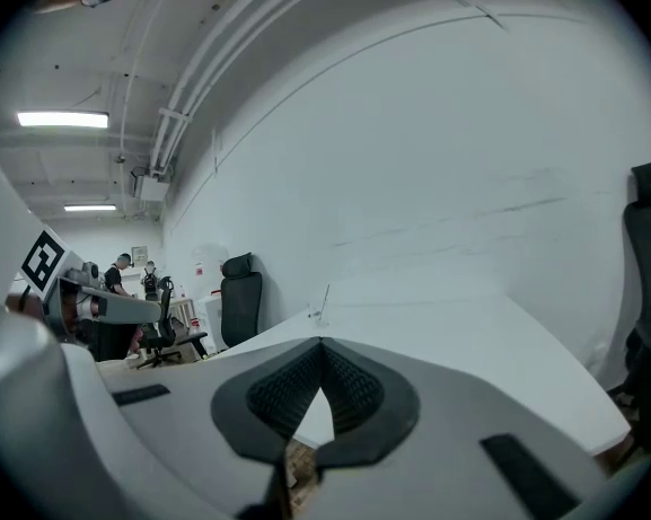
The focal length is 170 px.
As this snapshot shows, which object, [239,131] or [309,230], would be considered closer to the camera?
[309,230]

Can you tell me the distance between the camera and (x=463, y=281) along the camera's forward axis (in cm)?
55.1

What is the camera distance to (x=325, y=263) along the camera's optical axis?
88.9 centimetres

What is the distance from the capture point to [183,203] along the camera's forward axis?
90.65 inches

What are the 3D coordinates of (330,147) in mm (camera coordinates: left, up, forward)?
(-24, 598, 803)

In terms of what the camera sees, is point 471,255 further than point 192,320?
No

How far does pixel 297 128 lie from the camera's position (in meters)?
0.90

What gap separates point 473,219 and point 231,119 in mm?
2223

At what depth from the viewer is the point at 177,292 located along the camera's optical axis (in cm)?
272.9

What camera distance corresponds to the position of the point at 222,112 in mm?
1479

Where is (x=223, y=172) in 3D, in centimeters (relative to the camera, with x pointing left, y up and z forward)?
(101.3, 87.4, 143.7)

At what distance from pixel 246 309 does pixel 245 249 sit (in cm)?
48.0

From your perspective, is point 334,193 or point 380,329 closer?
point 380,329

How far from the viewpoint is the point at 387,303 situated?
28.49 inches

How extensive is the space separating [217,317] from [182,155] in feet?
11.13

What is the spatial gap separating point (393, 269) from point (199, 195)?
2.43 metres

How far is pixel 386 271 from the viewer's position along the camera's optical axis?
2.359 feet
